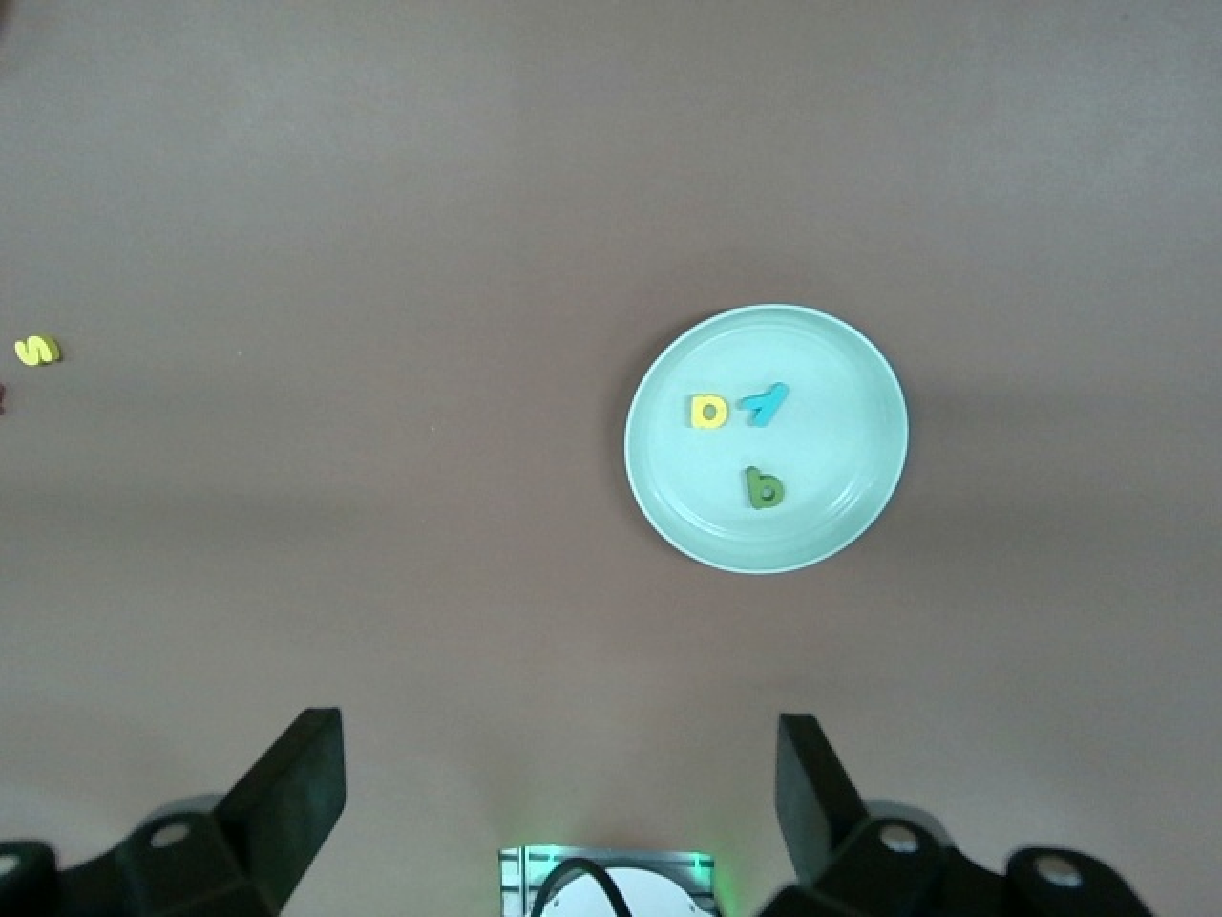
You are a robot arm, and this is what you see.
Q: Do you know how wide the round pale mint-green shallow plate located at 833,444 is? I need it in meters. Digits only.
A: 0.20
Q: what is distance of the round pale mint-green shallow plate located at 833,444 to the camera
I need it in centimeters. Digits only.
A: 53
